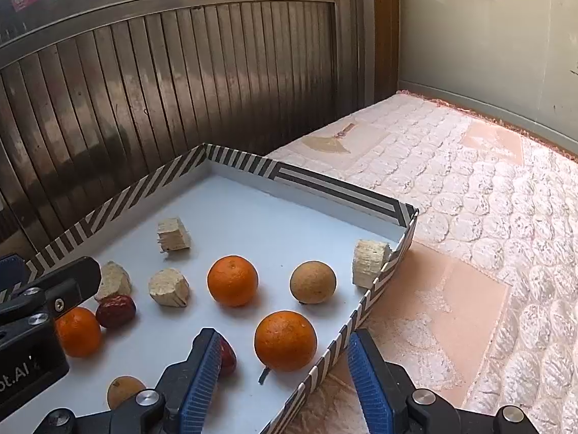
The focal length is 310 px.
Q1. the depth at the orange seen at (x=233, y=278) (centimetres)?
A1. 18.5

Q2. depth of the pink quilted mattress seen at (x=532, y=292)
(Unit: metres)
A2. 0.182

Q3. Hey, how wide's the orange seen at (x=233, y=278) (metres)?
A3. 0.031

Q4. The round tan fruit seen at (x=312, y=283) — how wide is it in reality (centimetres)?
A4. 2.7

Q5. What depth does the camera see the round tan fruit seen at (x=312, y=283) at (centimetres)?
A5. 18.1

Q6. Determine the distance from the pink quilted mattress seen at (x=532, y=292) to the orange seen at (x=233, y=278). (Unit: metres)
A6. 0.223

